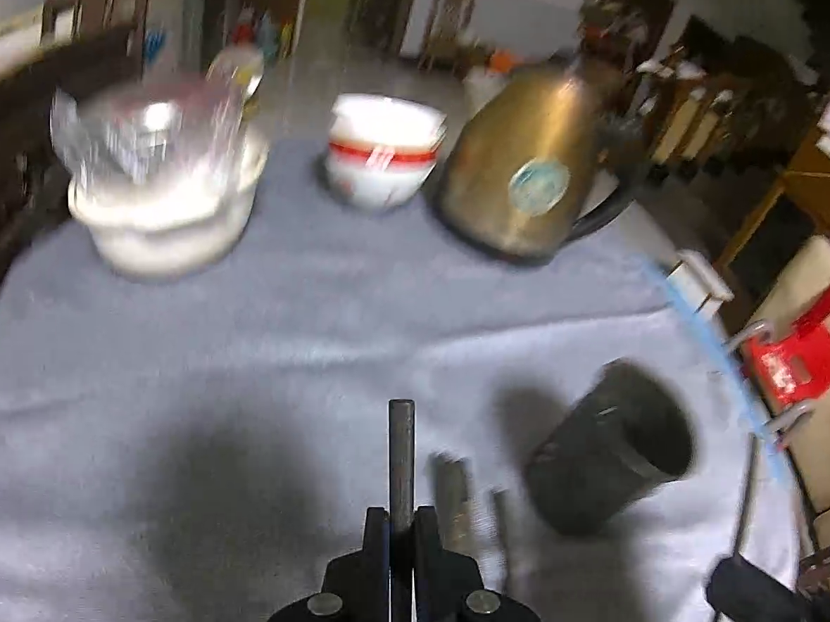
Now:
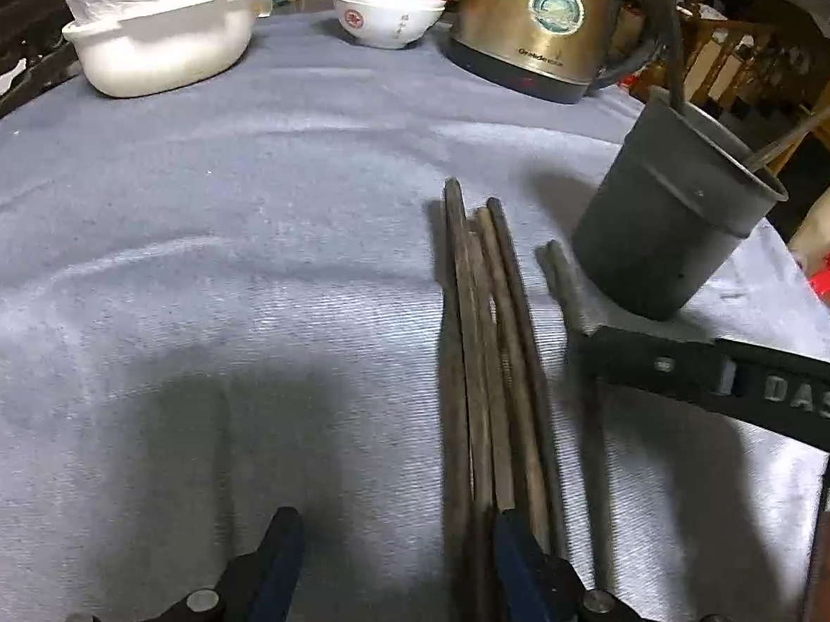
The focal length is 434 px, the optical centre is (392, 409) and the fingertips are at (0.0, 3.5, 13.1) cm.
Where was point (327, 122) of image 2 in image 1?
[326, 351]
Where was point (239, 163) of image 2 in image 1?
[254, 411]
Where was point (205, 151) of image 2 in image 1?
[227, 392]
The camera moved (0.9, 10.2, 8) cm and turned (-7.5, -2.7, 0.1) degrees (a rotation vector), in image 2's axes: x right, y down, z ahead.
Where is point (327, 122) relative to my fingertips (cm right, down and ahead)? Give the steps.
Same point in image 1: (326, 351)
Lens distortion: too large to triangulate
Estimated depth ≈ 23.4 cm
Right of the camera ≈ -4.3 cm
Down from the camera ≈ -18.6 cm
Offset = (right, down, depth) - fingertips = (-4.3, -18.6, 23.4) - (0.0, 3.5, 13.1) = (-4.3, -22.1, 10.3) cm
Would closing now pinch that exact spot? no
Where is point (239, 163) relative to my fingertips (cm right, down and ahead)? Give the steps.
Same point in image 1: (254, 411)
Lens distortion: too large to triangulate
Estimated depth ≈ 20.3 cm
Right of the camera ≈ -8.6 cm
Down from the camera ≈ -13.8 cm
Offset = (right, down, depth) - fingertips = (-8.6, -13.8, 20.3) - (0.0, 3.5, 13.1) = (-8.6, -17.3, 7.2) cm
Would closing now pinch that exact spot? no
